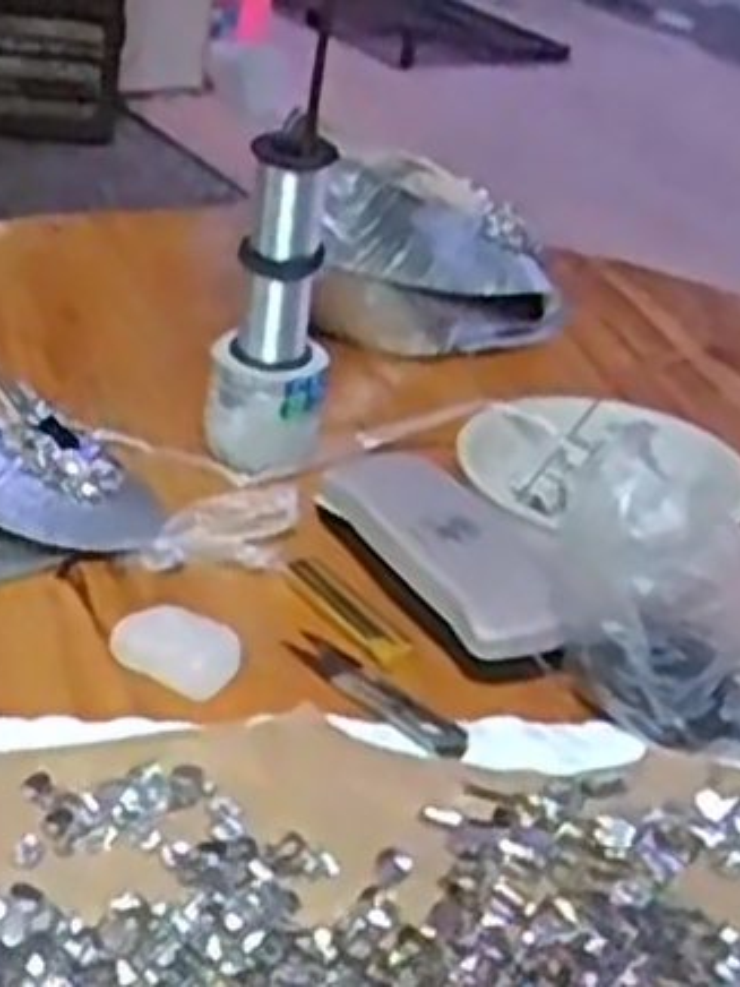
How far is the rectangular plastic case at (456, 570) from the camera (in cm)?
73.9
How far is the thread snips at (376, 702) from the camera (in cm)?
67.4
